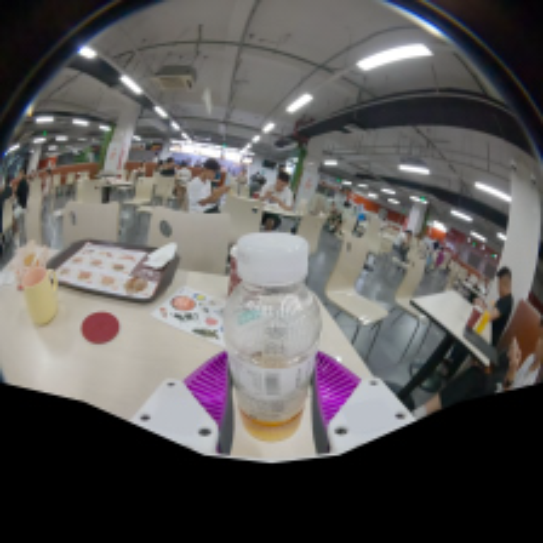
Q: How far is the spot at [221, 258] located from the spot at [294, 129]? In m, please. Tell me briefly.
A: Roughly 7.10 m in a straight line.
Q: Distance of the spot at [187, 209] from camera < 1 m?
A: nope
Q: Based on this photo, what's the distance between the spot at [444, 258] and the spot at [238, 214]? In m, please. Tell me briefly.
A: About 6.70 m apart.
